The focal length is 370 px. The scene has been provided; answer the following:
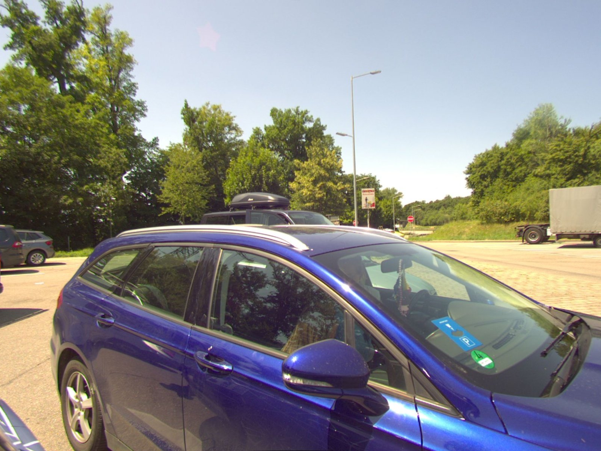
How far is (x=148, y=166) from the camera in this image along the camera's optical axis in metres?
40.6

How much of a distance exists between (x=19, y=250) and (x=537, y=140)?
49.6m

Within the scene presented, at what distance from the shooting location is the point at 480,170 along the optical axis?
47.2 m

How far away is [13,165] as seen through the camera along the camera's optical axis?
23.9m

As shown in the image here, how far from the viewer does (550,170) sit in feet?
123

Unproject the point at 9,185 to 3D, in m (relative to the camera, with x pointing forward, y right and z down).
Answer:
(24.18, -18.86, -2.52)

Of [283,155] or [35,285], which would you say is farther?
[283,155]

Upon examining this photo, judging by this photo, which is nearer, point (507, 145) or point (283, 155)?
point (507, 145)

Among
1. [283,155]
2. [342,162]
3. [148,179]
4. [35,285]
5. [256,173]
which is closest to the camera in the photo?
[35,285]

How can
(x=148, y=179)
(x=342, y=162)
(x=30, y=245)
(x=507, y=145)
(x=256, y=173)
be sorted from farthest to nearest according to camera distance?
(x=507, y=145), (x=148, y=179), (x=256, y=173), (x=342, y=162), (x=30, y=245)

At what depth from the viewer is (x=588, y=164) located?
34.8 meters

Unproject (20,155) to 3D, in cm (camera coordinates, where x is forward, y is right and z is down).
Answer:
(2297, -1726, -420)

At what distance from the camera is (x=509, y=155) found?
46140mm

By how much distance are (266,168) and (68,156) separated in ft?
52.7

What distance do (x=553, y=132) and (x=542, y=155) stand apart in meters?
5.20

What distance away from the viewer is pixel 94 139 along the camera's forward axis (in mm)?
31151

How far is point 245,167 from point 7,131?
1806cm

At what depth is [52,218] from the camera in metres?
27.7

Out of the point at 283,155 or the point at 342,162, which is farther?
the point at 283,155

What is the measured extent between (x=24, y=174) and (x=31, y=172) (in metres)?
0.48

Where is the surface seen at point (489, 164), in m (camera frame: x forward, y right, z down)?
(46.35, 23.27, -7.37)

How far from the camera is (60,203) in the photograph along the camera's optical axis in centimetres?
2407

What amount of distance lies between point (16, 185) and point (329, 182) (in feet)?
66.2
